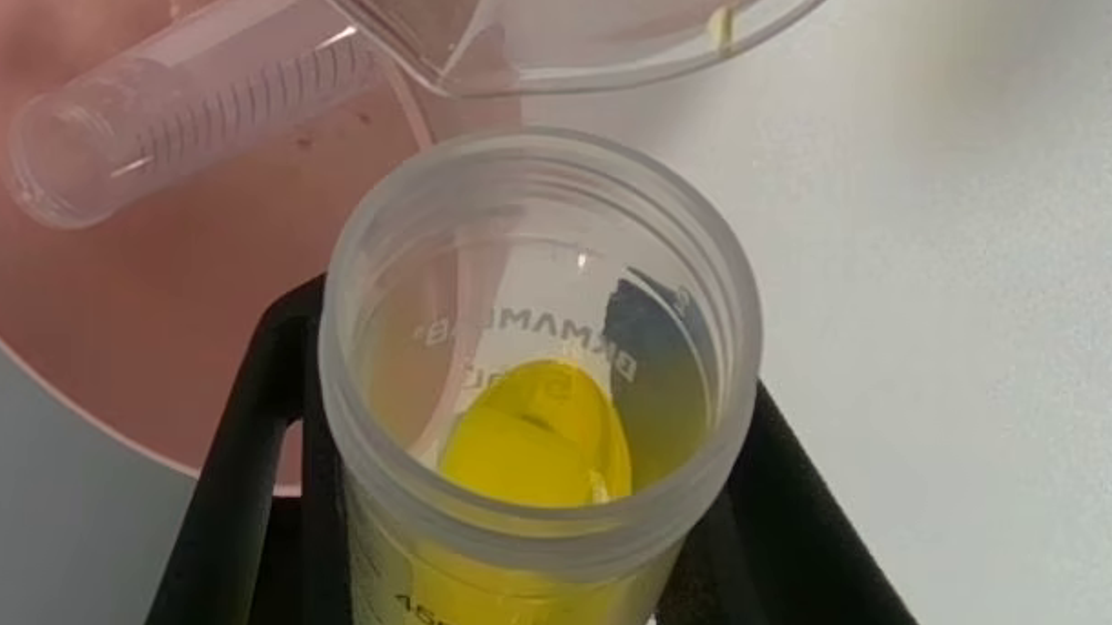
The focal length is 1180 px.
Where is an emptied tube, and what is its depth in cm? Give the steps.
Pixel: (261, 61)
Edge pixels: (150, 39), (217, 161)
Size in the image = √((217 - 150)² + (161 - 39)²) = 139 px
Physical size ≈ 2.9 cm
Distance = focal length × physical size / size in the image = 1180 × 2.9 / 139 = 24.6 cm
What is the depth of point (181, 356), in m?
0.276
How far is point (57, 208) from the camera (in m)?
0.262
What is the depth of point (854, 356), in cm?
25.0
